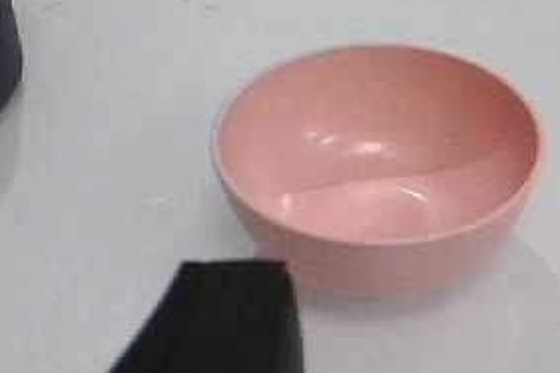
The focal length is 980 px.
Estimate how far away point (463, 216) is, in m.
0.427
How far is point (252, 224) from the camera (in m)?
0.371
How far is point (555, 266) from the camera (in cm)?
42.1
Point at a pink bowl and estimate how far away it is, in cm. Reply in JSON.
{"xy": [377, 166], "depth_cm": 45.2}
